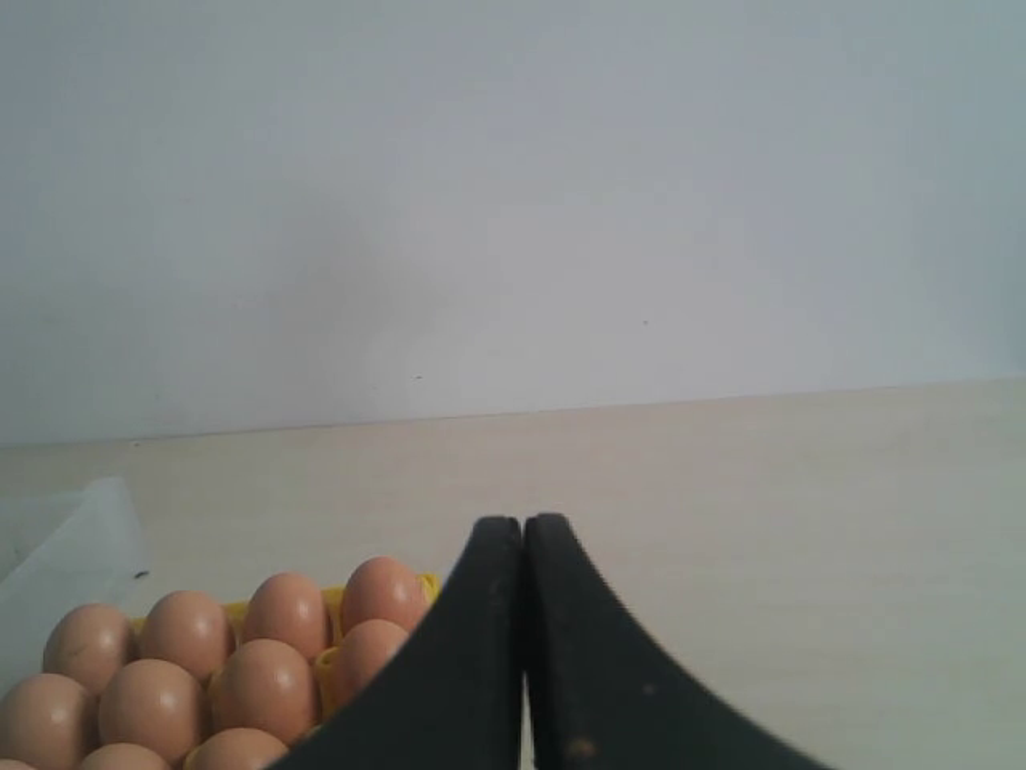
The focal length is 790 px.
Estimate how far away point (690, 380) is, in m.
0.714
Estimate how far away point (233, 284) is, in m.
0.680
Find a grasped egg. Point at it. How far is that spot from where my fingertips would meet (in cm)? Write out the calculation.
Where the fingertips would meet: pixel (521, 575), depth ≈ 12.0 cm
Grasped egg: pixel (382, 589), depth ≈ 37.6 cm
Forward = object depth - fingertip depth = 37.6 - 12.0 = 25.6 cm
Right of the fingertips ≈ -6.2 cm
Down from the fingertips ≈ 7.8 cm
Total distance = sqrt(forward^2 + right^2 + down^2) = sqrt(25.6^2 + (-6.2)^2 + 7.8^2) = 27.5 cm
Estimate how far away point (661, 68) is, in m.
0.605
